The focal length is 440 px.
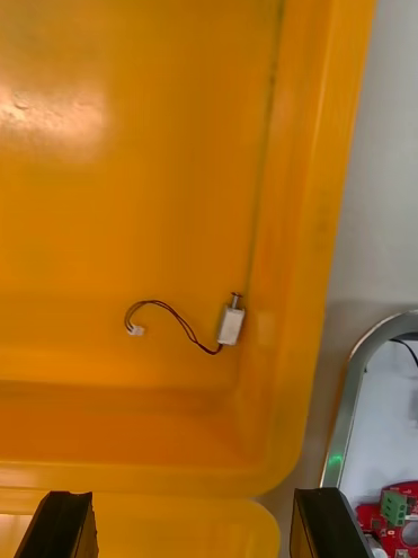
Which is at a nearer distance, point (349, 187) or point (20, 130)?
point (20, 130)

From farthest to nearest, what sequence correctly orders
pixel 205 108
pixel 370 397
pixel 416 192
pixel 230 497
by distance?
pixel 370 397, pixel 416 192, pixel 205 108, pixel 230 497

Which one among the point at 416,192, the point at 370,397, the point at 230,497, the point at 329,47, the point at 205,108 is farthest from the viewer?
the point at 370,397

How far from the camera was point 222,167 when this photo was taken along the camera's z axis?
0.760 feet

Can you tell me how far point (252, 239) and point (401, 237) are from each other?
8.4 centimetres

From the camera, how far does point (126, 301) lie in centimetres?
24.4

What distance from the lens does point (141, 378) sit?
25.6 cm

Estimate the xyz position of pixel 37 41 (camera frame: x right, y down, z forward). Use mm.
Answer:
(-81, -112, 210)

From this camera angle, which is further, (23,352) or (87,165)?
(23,352)

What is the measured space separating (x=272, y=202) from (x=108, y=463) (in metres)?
0.147

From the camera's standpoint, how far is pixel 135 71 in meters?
0.217

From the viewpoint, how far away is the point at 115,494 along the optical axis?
0.199 metres

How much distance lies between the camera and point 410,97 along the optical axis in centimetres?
23.2

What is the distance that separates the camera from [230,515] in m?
0.207

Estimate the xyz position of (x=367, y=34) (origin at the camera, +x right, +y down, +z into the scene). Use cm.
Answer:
(5.6, -8.6, 16.0)

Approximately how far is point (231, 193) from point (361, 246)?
7.9cm

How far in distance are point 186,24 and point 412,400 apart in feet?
0.810

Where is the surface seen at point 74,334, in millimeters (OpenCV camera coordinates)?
(-75, 31, 246)

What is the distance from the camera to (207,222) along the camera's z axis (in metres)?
0.238

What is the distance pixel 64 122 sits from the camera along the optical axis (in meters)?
0.220

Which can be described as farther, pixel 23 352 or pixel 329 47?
pixel 23 352

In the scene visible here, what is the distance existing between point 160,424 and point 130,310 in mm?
64

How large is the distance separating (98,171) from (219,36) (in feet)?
0.288
